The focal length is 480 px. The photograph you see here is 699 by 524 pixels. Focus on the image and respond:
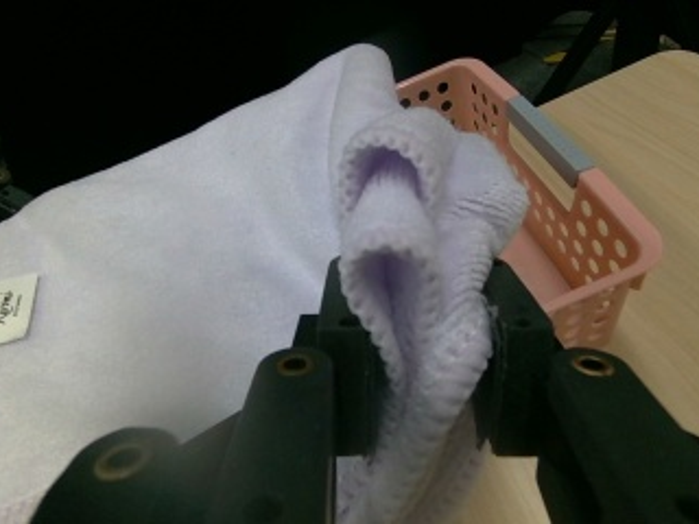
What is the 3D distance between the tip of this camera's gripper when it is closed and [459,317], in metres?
0.033

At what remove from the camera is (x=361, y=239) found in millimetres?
76

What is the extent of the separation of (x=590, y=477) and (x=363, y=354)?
0.035m

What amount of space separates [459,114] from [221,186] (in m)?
0.257

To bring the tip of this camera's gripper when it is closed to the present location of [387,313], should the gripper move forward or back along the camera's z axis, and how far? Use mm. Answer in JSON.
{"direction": "back", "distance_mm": 31}

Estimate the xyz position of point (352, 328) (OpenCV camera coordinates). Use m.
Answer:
(0.001, 0.011, 0.075)

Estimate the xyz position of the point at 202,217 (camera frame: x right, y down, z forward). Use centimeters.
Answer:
(-4.6, -1.4, 15.0)

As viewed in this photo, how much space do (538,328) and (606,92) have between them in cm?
40.0

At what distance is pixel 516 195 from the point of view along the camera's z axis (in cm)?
9.9

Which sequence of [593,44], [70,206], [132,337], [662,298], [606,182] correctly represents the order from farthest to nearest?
[593,44]
[662,298]
[606,182]
[70,206]
[132,337]

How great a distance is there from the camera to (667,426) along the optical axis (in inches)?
2.13

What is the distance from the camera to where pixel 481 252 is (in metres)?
0.089

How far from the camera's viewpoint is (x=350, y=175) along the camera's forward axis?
0.089m

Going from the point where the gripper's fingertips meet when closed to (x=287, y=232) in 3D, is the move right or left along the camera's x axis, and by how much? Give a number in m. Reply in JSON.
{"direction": "left", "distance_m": 0.031}

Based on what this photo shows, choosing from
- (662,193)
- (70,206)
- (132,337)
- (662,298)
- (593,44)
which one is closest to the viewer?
(132,337)

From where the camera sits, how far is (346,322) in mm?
78

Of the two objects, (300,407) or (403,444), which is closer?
(300,407)

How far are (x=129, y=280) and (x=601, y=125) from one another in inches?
14.49

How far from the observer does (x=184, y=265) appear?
0.140 metres

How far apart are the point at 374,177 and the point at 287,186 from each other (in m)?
0.061

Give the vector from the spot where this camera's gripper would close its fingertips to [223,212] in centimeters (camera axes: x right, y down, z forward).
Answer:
(-5.3, -2.2, 3.7)

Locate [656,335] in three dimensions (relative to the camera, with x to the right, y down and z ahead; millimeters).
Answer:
(173, 41, 258)

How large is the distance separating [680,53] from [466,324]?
0.450 meters

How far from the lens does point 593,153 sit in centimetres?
35.2

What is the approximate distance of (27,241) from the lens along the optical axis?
16.4cm

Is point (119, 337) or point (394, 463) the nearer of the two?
point (394, 463)
